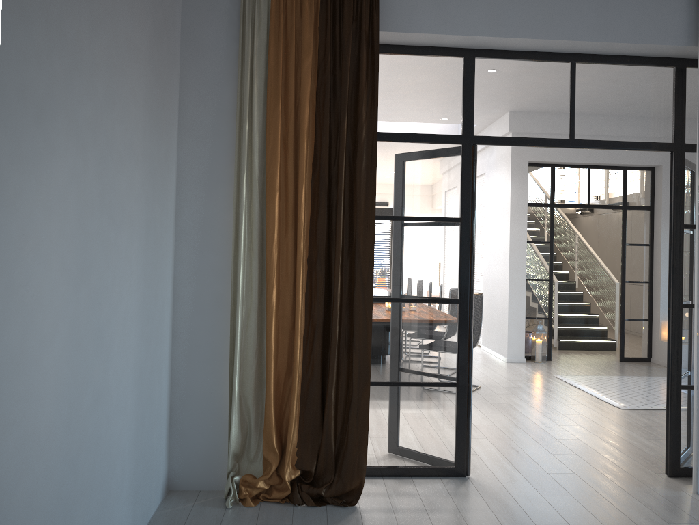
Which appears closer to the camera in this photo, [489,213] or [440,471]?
[440,471]

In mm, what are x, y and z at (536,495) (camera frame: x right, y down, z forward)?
(1092, 1450, 3525)

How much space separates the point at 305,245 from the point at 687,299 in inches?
98.5

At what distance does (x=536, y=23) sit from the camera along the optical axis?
3.65 m

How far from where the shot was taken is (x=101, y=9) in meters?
2.22

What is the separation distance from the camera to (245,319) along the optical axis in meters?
3.45

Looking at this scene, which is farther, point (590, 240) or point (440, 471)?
point (590, 240)

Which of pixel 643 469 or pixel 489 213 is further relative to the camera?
pixel 489 213

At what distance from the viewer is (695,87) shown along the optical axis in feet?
12.9

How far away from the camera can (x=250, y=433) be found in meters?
3.45

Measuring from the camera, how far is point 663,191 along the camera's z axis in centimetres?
824

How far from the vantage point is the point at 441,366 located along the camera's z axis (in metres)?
3.81

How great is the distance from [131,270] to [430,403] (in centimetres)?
205

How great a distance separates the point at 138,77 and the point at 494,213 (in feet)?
22.4

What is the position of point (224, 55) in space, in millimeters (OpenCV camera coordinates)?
(-731, -1116, 3531)

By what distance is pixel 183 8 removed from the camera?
352 cm

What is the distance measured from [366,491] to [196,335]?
1341 millimetres

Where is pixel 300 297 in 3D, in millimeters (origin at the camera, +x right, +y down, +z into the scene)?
(-274, 286, 3397)

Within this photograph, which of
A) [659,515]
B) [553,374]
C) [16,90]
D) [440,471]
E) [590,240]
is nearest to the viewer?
[16,90]

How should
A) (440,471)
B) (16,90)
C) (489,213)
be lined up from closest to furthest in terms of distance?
(16,90) < (440,471) < (489,213)

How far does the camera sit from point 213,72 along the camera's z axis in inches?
139

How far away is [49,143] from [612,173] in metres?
8.04

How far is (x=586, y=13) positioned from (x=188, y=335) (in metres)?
3.06
